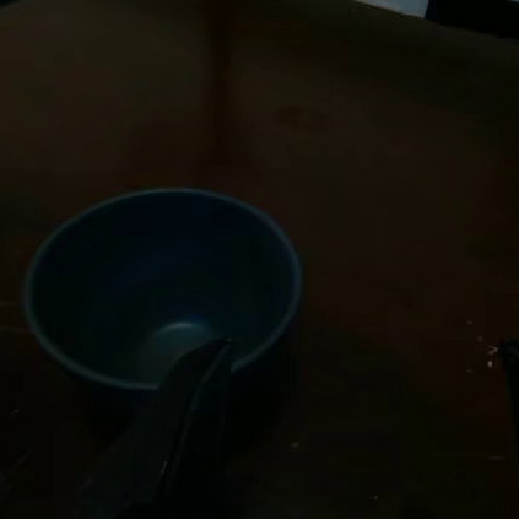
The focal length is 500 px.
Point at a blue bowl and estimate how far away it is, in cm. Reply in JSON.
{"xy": [155, 272], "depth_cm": 22.1}
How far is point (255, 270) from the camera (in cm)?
21.7
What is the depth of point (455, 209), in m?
0.34
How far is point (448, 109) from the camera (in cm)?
43.9
